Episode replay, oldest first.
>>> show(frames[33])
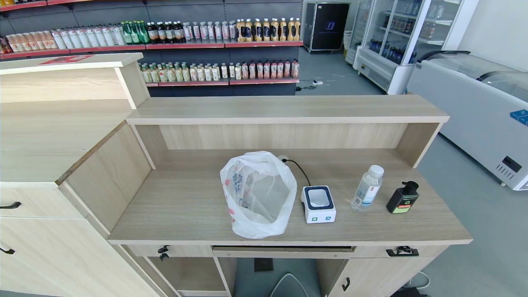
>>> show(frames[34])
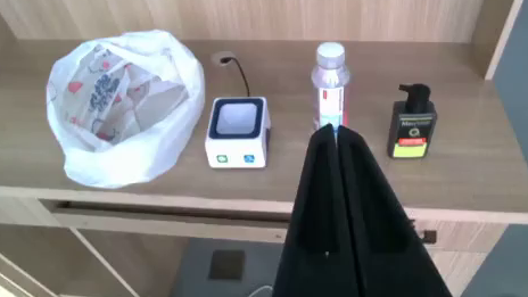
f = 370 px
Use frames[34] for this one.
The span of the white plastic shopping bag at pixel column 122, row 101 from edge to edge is 24.9 centimeters.
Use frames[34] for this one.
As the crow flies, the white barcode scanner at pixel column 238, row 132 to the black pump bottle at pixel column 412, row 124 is 28.0 centimeters.
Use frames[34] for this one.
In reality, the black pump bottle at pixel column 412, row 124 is 6.7 centimeters wide.
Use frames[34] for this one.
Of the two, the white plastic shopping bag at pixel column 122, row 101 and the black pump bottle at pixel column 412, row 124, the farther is the white plastic shopping bag.
